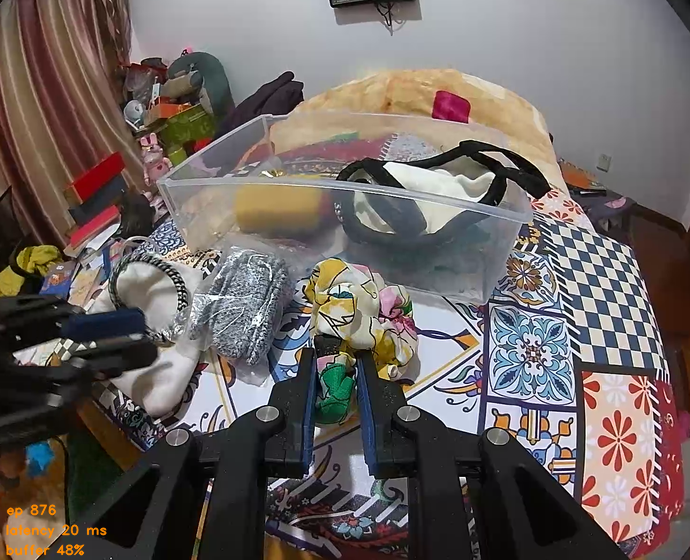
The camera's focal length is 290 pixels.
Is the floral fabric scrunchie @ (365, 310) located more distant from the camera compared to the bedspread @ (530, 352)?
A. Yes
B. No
B.
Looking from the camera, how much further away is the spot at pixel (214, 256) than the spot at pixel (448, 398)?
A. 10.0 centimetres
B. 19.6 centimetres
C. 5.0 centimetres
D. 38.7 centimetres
A.
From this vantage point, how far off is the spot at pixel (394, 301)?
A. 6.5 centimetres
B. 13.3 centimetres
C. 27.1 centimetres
B.
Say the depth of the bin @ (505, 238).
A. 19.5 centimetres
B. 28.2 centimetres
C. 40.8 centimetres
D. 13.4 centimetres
D.
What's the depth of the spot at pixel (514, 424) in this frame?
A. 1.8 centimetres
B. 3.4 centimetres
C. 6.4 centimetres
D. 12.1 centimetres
D.
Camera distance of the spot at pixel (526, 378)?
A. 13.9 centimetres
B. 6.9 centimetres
A.
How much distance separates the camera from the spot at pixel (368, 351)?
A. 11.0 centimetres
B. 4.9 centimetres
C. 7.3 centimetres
A.
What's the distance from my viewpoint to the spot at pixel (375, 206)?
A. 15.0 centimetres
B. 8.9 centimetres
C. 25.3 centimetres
A.
